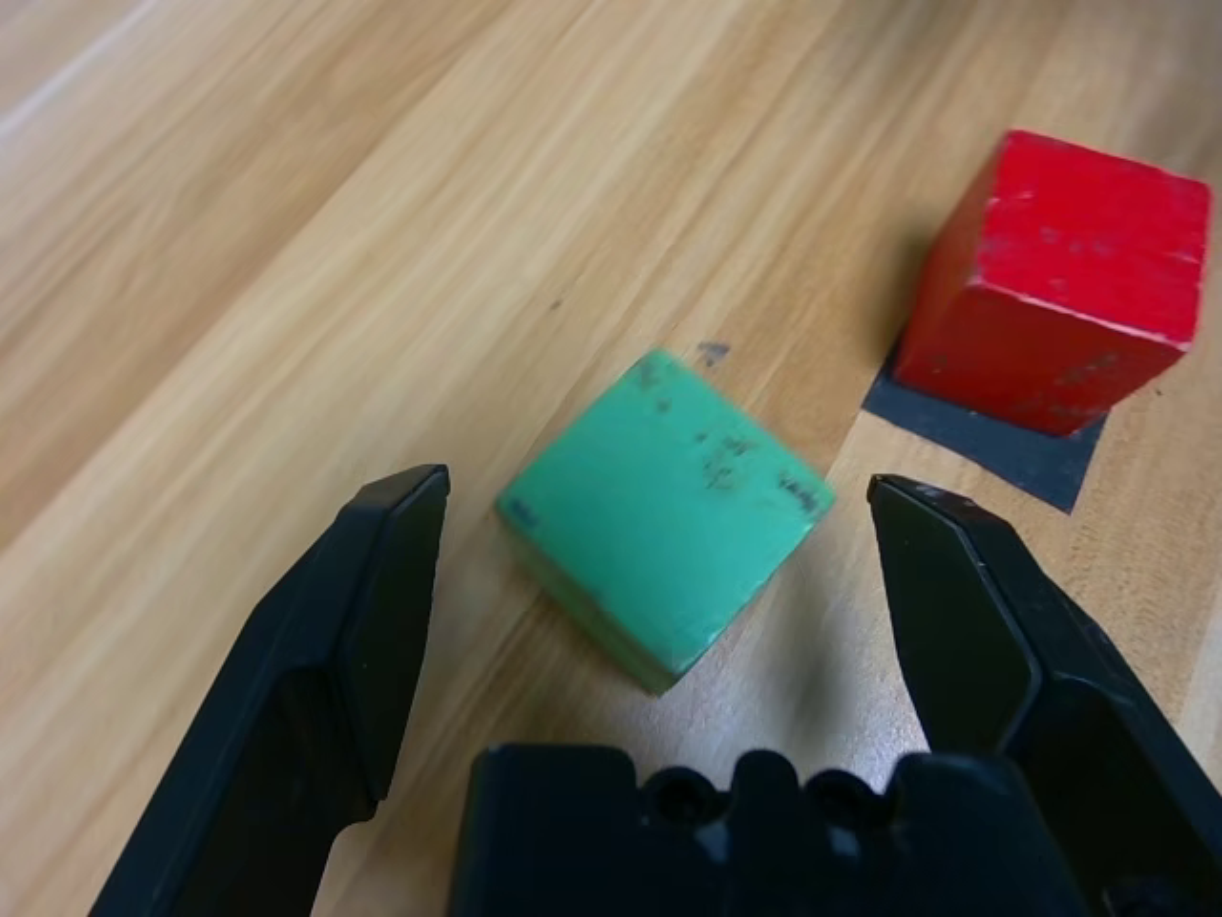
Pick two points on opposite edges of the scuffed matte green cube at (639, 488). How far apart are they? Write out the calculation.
Actual span ≈ 4.0 cm
Edges: (573, 422), (751, 600)
Span in the image = √((751 - 573)² + (600 - 422)²) = 252 px
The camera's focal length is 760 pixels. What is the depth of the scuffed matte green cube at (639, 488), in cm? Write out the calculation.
Depth = focal length · actual span / span in the image = 760 · 4.0 / 252 = 12.1 cm
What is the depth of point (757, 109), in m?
0.203
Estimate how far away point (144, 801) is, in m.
0.139
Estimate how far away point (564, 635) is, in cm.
15.2
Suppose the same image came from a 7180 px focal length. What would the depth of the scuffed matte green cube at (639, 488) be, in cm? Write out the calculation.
Depth = focal length · actual span / span in the image = 7180 · 4.0 / 252 = 114.0 cm
